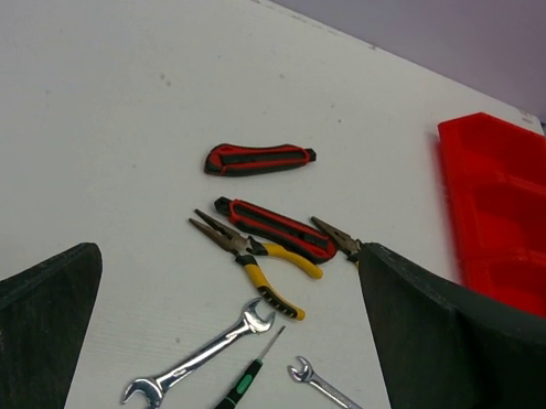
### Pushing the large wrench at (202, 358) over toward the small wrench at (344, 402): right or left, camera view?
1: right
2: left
1: right

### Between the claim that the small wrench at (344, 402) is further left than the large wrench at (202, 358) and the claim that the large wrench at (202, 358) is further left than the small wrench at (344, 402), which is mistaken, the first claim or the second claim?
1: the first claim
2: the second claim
1: the first claim

